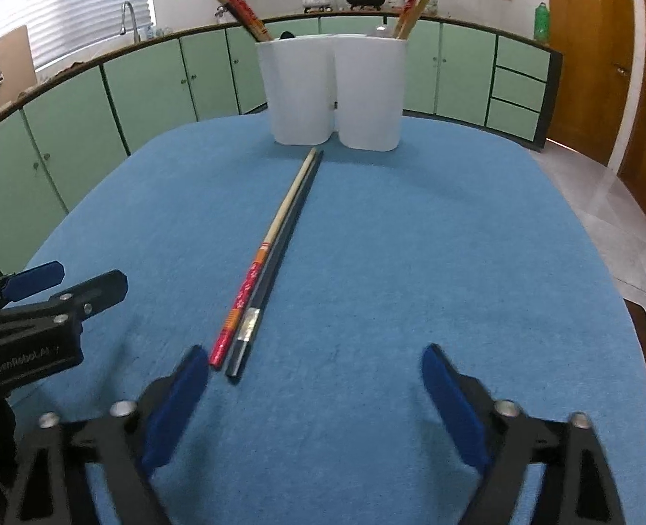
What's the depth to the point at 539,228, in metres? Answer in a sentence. The z-distance from the camera to the point at 539,228 is 0.200 metres.
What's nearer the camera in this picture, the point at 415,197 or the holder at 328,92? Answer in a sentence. Between the point at 415,197 and the holder at 328,92, the lens is nearest to the point at 415,197.
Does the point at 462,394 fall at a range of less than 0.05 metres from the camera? No.
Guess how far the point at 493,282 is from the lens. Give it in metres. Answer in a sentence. Measured from the camera, the point at 493,282 is 0.163 metres away.
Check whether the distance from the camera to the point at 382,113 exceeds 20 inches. No.
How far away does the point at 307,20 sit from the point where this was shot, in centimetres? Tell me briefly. The depth of the point at 307,20 is 154.8 centimetres.
